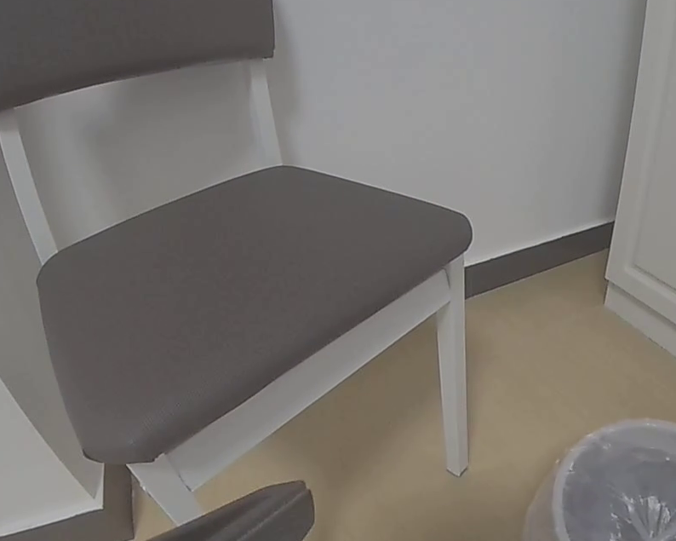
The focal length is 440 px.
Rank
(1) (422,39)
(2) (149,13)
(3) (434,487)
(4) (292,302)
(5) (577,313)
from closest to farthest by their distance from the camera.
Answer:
1. (4) (292,302)
2. (2) (149,13)
3. (3) (434,487)
4. (1) (422,39)
5. (5) (577,313)

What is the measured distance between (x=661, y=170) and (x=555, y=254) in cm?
45.4

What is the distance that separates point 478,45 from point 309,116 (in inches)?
13.81

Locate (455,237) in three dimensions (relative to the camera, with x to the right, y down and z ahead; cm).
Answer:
(11.2, -3.3, 41.7)

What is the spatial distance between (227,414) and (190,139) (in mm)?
512

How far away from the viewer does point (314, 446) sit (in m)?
0.760

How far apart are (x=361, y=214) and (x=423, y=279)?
11.3 cm

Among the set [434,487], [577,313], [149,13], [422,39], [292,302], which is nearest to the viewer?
[292,302]

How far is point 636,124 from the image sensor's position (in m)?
0.682

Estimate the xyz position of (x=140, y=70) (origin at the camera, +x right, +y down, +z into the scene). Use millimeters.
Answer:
(-256, -238, 533)

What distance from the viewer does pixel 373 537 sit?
1.952 feet

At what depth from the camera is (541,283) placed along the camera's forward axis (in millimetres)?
1049

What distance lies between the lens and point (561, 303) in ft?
3.160

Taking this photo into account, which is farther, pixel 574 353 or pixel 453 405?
pixel 574 353

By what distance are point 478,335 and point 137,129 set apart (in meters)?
0.750

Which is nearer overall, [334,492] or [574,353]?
[334,492]

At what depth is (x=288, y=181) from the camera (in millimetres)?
600

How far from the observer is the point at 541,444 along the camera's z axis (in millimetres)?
657

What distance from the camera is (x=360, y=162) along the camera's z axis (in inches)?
32.36

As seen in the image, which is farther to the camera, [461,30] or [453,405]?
[461,30]

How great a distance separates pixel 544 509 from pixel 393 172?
2.140ft

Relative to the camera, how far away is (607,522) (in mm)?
380

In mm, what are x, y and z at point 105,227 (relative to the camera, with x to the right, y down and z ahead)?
(-379, -66, 720)
